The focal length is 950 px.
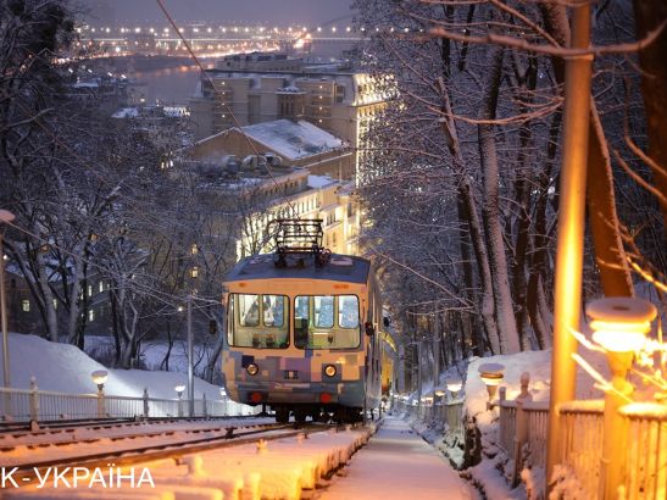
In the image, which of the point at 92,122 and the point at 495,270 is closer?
the point at 495,270

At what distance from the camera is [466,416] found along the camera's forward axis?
16414 mm

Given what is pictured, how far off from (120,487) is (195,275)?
49.1 metres

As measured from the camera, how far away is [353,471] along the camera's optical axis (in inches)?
469

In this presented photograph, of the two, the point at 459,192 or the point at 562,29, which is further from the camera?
the point at 459,192

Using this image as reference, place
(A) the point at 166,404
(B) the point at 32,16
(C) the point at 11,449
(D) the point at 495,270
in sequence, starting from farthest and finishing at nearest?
(A) the point at 166,404 > (B) the point at 32,16 > (D) the point at 495,270 > (C) the point at 11,449

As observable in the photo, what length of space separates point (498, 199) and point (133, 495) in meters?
17.7

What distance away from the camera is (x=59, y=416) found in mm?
22881

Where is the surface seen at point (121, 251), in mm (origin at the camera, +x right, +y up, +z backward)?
(-9300, -80, -41544)

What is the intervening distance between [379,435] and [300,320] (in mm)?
7930

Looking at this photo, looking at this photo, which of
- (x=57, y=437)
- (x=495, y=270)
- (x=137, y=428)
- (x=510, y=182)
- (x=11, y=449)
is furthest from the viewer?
(x=510, y=182)

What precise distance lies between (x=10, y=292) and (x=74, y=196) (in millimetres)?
30073

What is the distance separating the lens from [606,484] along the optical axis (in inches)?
242

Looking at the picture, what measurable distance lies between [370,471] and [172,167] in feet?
135

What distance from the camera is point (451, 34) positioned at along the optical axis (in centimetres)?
697

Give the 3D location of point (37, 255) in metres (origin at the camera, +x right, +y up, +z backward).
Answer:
(-11.85, -0.22, -37.85)

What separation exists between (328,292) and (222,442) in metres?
7.49

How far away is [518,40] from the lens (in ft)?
21.5

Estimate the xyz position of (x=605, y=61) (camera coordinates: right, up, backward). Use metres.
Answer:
(3.45, 2.39, -12.13)

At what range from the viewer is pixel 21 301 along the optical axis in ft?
226

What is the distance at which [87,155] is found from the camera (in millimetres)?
37287

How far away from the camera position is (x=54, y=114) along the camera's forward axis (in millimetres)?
35151
